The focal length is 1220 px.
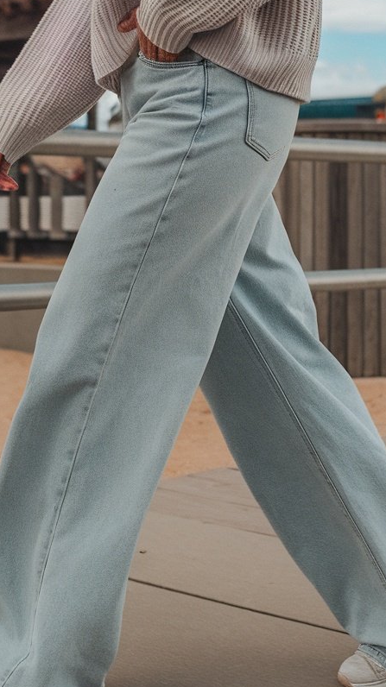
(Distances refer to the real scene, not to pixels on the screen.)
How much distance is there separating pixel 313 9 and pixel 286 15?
0.17 feet

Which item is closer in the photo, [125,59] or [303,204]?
[125,59]

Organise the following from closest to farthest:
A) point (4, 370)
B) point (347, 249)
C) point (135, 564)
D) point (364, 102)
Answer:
point (135, 564) → point (347, 249) → point (4, 370) → point (364, 102)

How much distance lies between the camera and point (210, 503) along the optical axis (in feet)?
10.4

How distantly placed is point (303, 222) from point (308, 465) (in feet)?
18.3

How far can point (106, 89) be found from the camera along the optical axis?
6.04 feet

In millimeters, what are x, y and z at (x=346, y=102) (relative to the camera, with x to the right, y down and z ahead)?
(3793, -5949, 29699)

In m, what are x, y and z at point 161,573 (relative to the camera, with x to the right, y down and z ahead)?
(-0.07, 0.48, 2.56)

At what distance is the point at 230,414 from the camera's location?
6.18ft

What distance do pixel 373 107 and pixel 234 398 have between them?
1144 inches

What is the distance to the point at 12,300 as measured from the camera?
2733 millimetres

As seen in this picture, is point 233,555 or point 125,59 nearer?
point 125,59

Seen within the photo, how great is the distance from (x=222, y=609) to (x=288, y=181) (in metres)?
5.26

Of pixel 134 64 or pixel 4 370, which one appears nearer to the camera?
pixel 134 64

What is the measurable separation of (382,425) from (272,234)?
2782 mm

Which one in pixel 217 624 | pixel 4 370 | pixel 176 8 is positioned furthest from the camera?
pixel 4 370

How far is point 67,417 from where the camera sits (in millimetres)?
1676

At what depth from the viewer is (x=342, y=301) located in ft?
24.2

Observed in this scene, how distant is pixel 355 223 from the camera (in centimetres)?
722

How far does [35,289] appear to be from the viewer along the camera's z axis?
2.81 meters

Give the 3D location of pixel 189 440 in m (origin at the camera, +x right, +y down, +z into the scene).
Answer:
(-0.02, 0.49, 6.17)

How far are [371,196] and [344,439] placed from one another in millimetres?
5518

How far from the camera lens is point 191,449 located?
5.77m
